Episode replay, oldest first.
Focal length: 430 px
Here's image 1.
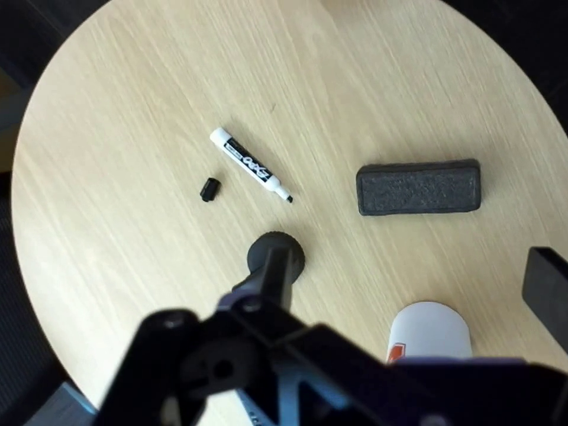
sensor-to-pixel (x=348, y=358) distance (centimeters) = 9
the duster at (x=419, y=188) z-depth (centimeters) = 43
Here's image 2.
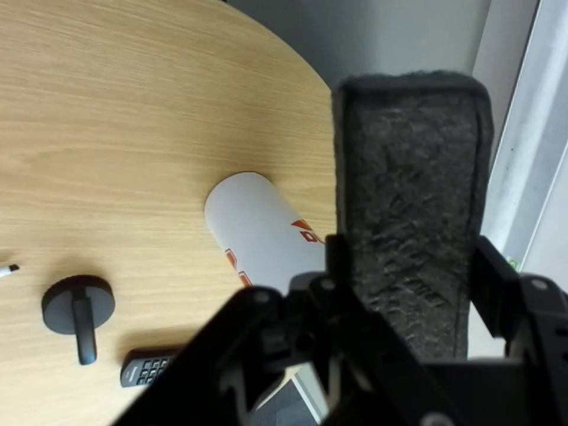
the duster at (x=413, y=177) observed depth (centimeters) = 13
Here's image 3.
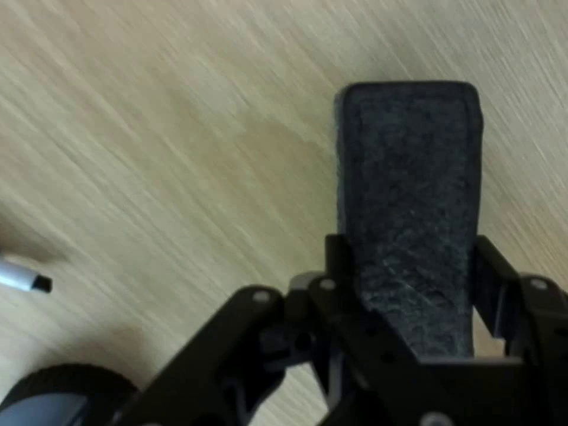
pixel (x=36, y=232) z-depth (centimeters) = 19
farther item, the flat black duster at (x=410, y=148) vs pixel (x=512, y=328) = flat black duster at (x=410, y=148)
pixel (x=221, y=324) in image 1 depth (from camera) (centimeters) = 12
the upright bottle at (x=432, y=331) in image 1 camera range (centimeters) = 44
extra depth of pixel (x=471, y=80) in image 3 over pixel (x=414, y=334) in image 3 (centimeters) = 3
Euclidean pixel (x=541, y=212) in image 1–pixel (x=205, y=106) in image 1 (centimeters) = 38
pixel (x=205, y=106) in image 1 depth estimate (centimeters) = 51
